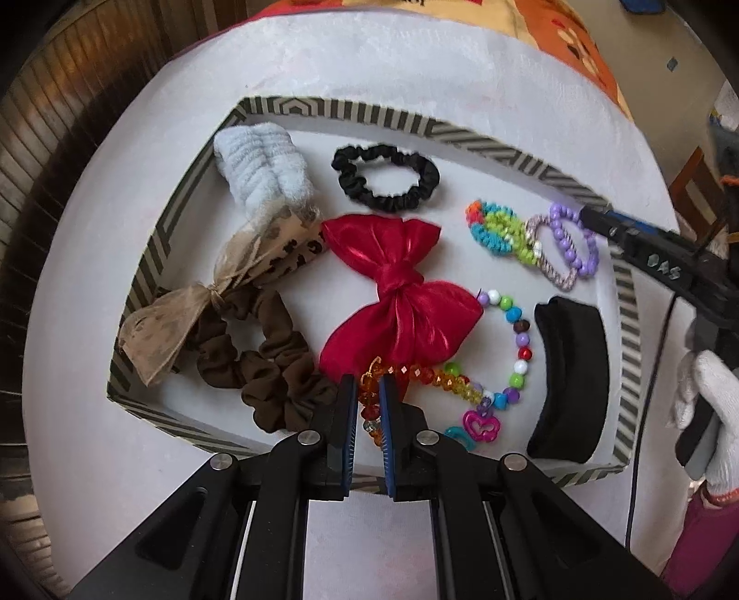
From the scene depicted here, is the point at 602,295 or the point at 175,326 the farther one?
the point at 602,295

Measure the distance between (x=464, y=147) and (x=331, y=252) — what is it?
132 millimetres

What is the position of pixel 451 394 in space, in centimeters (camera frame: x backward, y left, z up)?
(-15.3, -4.7, -4.9)

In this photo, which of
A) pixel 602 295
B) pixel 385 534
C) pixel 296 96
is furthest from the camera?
pixel 602 295

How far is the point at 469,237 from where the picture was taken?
18.3 centimetres

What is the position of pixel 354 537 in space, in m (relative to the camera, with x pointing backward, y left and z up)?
(-0.125, 0.009, -0.131)

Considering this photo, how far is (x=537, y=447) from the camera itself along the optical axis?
13.2cm

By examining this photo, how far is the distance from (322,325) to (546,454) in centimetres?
15.5

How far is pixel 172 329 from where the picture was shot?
0.11 meters

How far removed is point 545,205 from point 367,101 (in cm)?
18.7

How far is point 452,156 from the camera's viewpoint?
0.639ft

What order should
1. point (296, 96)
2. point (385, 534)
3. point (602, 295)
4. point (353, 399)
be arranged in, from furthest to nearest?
point (602, 295)
point (296, 96)
point (385, 534)
point (353, 399)

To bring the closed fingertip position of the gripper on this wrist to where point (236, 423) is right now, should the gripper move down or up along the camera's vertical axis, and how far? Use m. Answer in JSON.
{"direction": "down", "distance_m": 0.028}

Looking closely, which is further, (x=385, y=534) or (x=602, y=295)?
(x=602, y=295)

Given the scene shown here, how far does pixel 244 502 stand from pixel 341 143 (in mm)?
226

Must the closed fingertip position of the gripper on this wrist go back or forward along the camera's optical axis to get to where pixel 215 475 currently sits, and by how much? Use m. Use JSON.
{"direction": "back", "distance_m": 0.073}

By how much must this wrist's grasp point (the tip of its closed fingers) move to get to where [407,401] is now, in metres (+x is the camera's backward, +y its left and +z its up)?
(-0.019, -0.021, -0.016)

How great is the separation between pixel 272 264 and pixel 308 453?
9.7 centimetres

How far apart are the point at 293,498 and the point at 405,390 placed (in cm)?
9.4

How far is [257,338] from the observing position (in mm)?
140

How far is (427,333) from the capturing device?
0.14 metres

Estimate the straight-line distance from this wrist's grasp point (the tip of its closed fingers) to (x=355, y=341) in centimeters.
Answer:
2.1

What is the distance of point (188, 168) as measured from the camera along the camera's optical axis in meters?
0.13

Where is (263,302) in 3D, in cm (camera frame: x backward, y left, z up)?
(-13.2, 5.2, 0.3)

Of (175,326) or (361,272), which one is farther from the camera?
(361,272)

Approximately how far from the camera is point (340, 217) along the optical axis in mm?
160

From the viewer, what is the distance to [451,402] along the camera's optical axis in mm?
152
